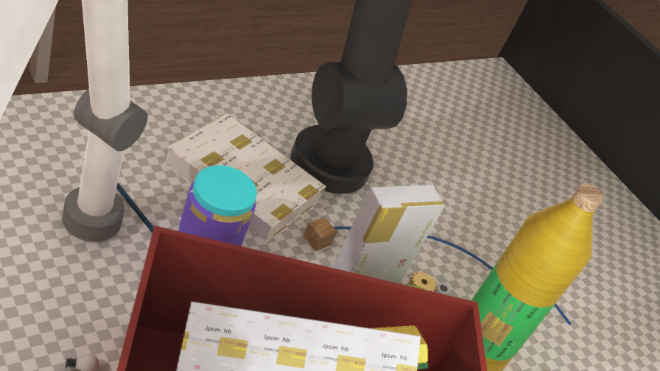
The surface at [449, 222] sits 1325 mm from the camera.
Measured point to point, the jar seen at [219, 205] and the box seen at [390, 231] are 222 mm apart.
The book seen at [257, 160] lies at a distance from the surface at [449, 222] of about 327 mm.
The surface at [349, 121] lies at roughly 1197 mm from the camera.
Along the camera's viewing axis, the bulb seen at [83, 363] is 922 mm out.
